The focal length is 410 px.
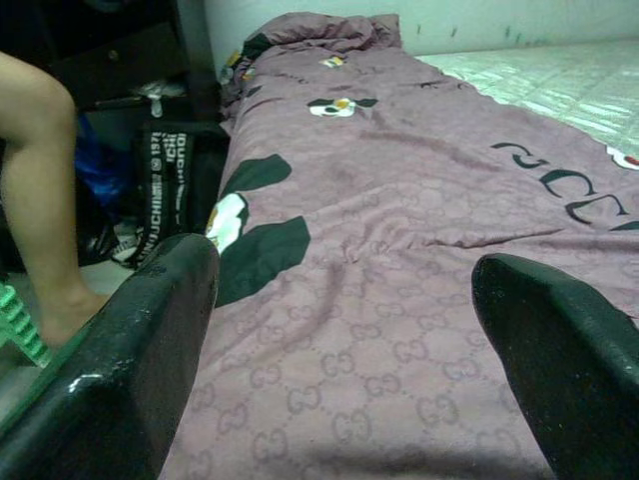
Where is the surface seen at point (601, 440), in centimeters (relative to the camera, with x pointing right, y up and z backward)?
(4.3, -3.1, -6.1)

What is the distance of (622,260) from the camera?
0.262 meters

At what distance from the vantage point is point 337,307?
0.243m

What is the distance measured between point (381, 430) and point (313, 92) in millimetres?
745

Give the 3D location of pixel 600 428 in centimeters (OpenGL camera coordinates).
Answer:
(4.3, -2.9, -6.1)

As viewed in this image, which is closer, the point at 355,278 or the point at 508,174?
the point at 355,278

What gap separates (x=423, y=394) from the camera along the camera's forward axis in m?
0.174

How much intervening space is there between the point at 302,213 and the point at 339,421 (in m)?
0.218

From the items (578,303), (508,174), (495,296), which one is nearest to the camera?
(578,303)

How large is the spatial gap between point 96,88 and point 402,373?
106.2cm

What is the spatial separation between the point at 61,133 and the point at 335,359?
2.392 feet

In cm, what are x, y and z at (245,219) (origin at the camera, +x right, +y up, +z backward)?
(-7.0, 1.8, -38.7)

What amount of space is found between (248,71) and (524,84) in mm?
766

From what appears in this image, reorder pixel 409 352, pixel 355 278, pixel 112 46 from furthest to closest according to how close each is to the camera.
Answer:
pixel 112 46 → pixel 355 278 → pixel 409 352

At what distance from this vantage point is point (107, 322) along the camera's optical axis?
0.201 feet

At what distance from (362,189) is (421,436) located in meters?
0.259

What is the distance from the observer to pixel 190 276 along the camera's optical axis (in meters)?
0.081

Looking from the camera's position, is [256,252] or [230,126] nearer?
[256,252]

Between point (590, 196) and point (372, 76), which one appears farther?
point (372, 76)

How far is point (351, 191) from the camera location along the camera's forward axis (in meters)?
0.391

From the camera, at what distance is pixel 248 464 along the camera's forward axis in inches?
6.89

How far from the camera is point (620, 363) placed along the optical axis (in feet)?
0.192

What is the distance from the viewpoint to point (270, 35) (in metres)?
1.240
